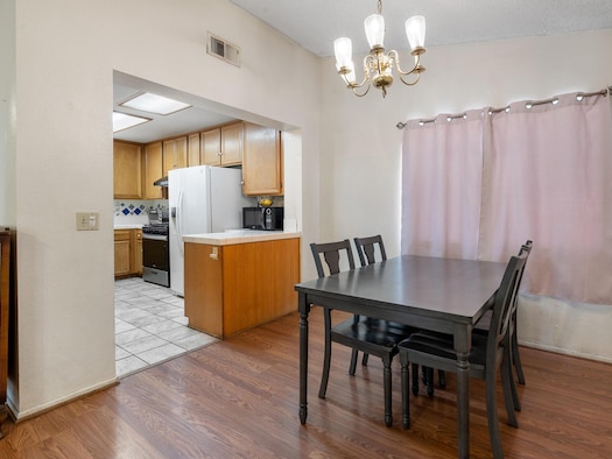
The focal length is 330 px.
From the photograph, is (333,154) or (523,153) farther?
(333,154)

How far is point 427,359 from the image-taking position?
1513 millimetres

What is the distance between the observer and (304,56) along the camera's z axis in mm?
3531

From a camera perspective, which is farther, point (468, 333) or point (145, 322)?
point (145, 322)

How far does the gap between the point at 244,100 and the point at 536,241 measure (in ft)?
8.78

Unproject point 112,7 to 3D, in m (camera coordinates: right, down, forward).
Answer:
(-1.17, -1.35, 2.10)

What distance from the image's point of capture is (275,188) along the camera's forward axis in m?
3.96

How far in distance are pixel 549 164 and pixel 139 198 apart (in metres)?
6.08

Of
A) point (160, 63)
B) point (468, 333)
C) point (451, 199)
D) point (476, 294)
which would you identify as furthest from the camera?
point (451, 199)

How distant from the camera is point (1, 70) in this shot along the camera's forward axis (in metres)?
2.00

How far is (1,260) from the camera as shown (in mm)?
1749

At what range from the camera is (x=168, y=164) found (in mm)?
5572

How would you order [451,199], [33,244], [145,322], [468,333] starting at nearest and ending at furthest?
[468,333] → [33,244] → [451,199] → [145,322]

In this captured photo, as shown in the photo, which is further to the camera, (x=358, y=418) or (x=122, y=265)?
(x=122, y=265)

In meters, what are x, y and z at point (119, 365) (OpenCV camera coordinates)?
(-1.34, 0.98, 2.49)

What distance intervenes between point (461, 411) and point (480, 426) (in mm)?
593

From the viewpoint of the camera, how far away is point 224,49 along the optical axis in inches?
106

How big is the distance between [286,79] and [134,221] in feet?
14.6

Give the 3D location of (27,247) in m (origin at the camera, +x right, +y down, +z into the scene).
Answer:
(-1.46, 0.10, 1.85)

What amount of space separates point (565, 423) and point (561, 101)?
7.25 feet

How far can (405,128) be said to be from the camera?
316 cm

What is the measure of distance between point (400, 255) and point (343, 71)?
1.81 meters

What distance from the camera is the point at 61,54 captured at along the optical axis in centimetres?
193
